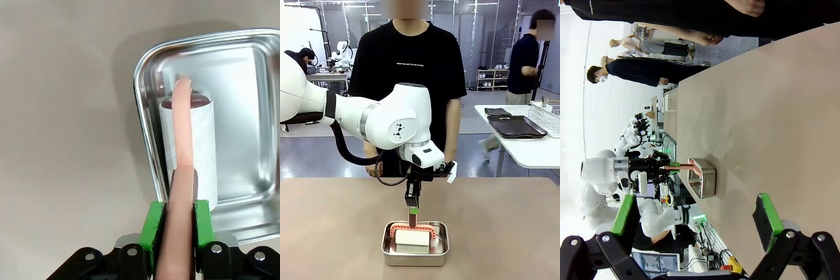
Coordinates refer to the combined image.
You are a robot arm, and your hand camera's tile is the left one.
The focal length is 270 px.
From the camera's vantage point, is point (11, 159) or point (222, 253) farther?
point (11, 159)

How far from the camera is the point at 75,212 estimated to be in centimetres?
30.6

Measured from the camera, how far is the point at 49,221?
0.32 metres

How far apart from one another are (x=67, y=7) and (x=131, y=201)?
0.678ft

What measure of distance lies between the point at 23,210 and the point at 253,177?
0.28 m

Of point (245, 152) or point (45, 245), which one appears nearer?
point (245, 152)

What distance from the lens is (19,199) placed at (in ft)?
1.02

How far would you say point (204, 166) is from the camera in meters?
0.21

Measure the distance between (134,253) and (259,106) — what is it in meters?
0.19

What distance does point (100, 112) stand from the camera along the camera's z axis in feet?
0.84

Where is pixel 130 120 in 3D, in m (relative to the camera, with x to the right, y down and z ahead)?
(-0.010, -0.019, 0.257)

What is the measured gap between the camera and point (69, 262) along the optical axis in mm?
99

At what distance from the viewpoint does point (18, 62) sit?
249 mm

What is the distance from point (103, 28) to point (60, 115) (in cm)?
9.4

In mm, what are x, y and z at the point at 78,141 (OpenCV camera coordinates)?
(-63, 2, 272)

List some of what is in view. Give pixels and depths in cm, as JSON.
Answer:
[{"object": "salmon-pink arched handle", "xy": [181, 155], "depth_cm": 18.0}]

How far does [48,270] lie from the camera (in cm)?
35.5

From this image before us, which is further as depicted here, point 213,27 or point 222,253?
point 213,27
